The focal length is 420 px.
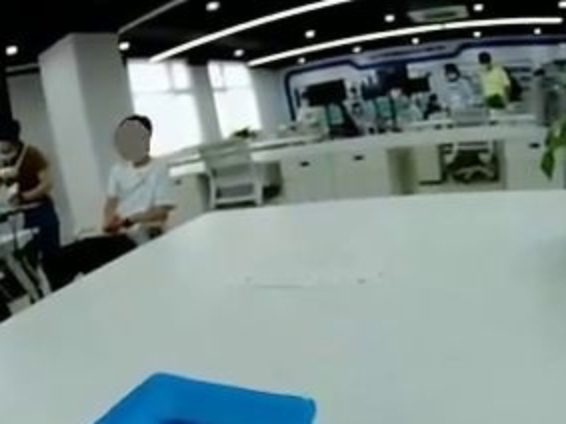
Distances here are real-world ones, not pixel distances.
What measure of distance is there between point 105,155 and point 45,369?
12.291 ft

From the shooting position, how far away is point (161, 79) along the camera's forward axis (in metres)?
5.559

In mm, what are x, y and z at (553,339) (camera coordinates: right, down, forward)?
(289, 127, 370)

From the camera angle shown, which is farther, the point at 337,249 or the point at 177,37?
the point at 177,37

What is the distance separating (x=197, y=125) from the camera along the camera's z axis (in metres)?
6.061

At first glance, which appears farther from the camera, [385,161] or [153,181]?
[385,161]

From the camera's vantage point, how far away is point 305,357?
446 mm

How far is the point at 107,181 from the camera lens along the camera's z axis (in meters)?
3.863

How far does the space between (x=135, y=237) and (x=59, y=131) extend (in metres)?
2.482

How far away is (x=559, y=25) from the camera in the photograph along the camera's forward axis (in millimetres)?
4653

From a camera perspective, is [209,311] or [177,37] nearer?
[209,311]

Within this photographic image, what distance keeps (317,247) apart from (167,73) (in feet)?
18.000

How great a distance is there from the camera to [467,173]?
4.631 m

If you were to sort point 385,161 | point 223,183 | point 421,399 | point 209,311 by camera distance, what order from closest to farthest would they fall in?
point 421,399, point 209,311, point 385,161, point 223,183

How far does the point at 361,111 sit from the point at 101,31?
11.140ft

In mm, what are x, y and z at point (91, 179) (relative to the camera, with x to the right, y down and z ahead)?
(-1868, -354, 3835)

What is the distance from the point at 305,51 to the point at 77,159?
3447 mm

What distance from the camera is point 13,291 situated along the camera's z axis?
2.089 m

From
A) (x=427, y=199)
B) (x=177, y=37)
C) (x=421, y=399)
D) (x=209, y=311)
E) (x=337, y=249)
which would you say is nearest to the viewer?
(x=421, y=399)

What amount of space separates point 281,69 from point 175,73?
60.03 inches

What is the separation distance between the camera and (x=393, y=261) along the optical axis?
26.63 inches

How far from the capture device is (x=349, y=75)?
5711 millimetres

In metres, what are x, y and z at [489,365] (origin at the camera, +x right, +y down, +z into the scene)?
(0.203, 0.145, 0.360)
